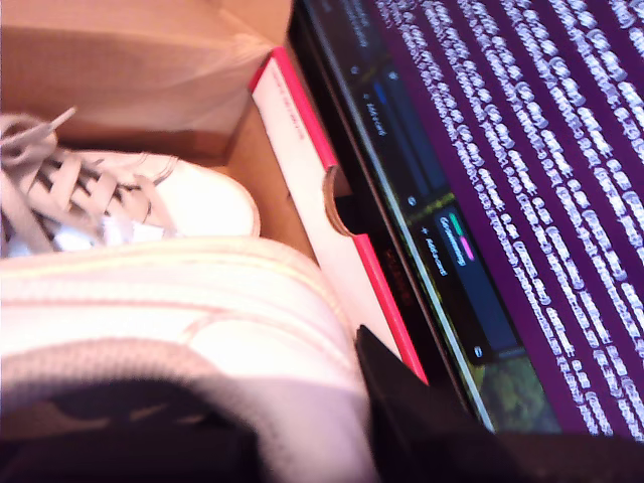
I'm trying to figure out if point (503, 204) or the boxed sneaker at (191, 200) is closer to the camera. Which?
point (503, 204)
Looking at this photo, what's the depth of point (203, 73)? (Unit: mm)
258
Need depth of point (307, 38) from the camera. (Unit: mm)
275
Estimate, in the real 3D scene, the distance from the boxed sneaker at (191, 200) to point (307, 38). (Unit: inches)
4.7
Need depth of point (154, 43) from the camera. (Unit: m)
0.228
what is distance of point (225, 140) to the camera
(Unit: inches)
12.8
